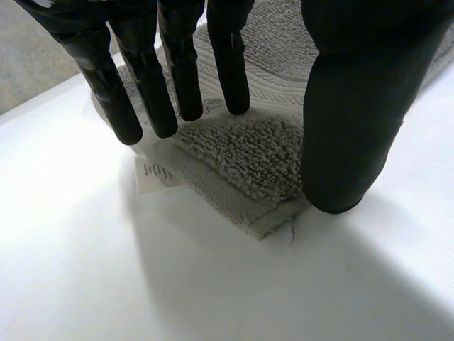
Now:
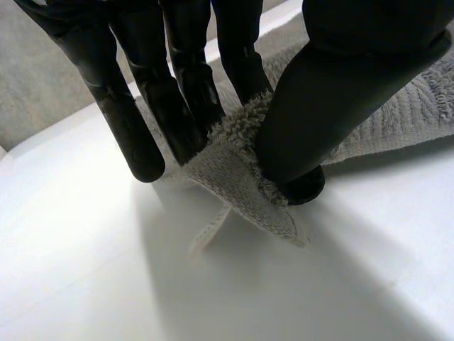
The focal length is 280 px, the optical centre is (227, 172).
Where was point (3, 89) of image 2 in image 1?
out of view
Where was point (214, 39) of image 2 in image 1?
hidden
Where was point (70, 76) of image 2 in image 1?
[41, 52]
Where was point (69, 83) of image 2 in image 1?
[40, 59]
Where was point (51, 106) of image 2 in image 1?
[23, 83]
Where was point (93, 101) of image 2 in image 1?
[67, 78]
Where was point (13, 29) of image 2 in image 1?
out of view
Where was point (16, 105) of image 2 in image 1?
out of view
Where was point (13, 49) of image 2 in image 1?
out of view
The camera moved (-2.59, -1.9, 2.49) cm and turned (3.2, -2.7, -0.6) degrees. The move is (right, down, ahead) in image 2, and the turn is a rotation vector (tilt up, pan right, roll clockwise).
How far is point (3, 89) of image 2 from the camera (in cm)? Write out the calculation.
In image 1: out of view, so can't triangulate
Depth ≈ 54.0 cm
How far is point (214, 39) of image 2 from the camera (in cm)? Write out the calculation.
In image 1: hidden, so can't triangulate
Depth ≈ 63.3 cm
